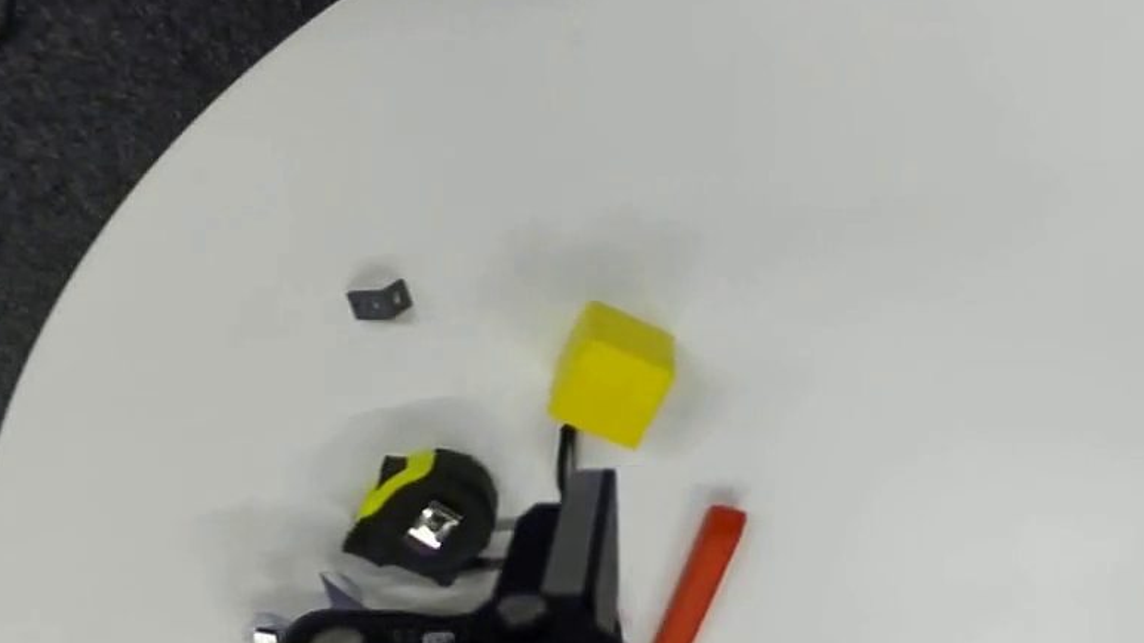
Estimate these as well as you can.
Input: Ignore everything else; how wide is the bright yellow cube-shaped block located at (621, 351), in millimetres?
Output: 55
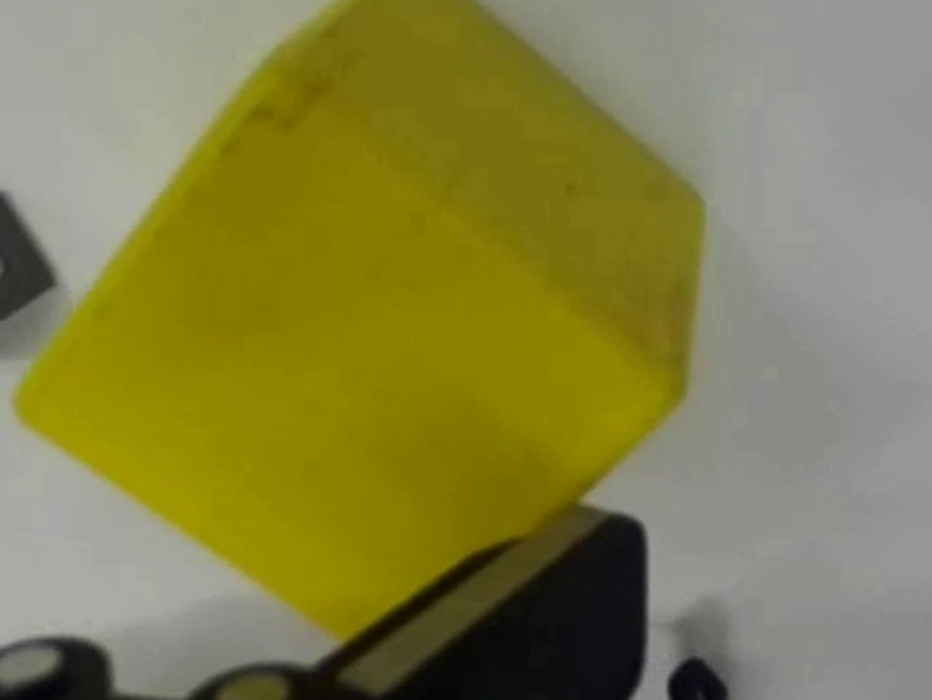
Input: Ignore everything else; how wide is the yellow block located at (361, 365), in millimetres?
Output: 49
